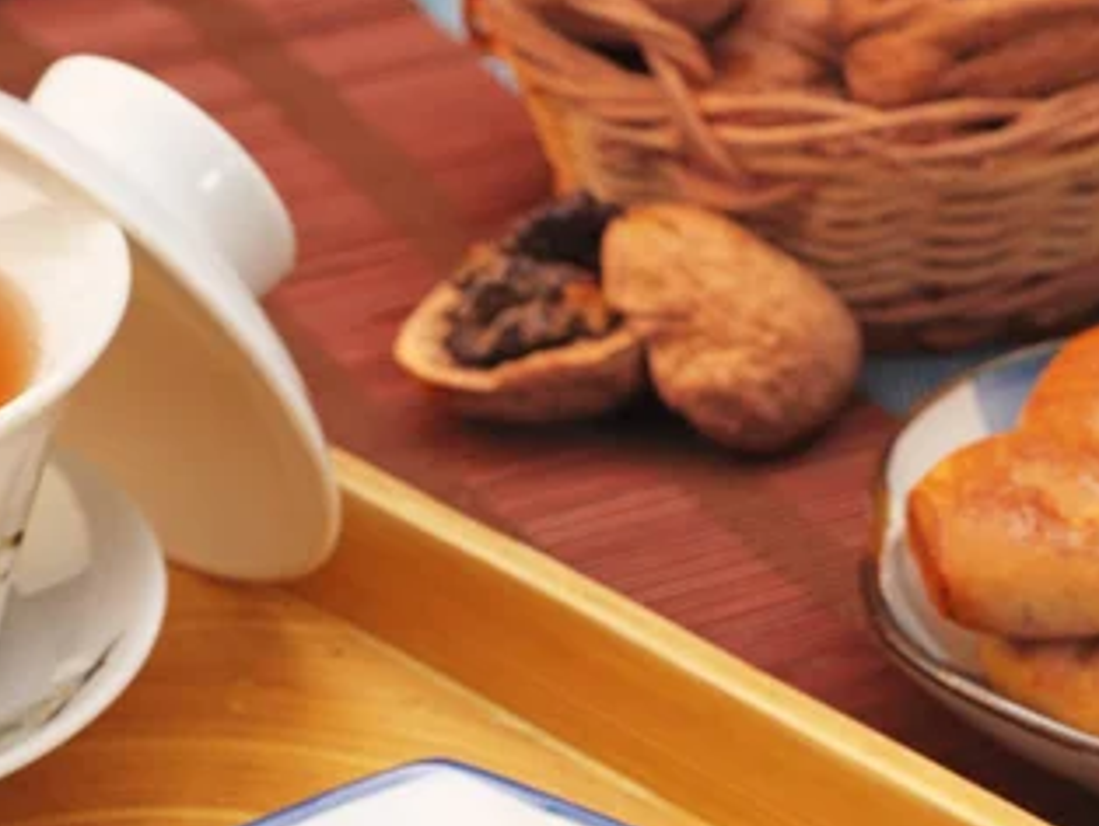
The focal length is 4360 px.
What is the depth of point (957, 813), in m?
0.561
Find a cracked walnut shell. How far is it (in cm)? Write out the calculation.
Pixel: (526, 327)
Endpoints: (421, 379), (600, 288)
Apparent size = √((600 - 421)² + (379 - 288)²) = 201 px
Physical size ≈ 3.2 cm
Distance = focal length · physical size / apparent size = 4360 · 3.2 / 201 = 69.4 cm
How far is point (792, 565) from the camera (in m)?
0.666
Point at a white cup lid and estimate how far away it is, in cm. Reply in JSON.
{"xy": [180, 320], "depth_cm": 58.9}
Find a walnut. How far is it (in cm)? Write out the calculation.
Pixel: (729, 327)
Endpoints: (614, 222), (827, 418)
Apparent size = √((827 - 614)² + (418 - 222)²) = 289 px
Physical size ≈ 4.5 cm
Distance = focal length · physical size / apparent size = 4360 · 4.5 / 289 = 67.9 cm
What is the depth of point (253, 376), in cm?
59.0
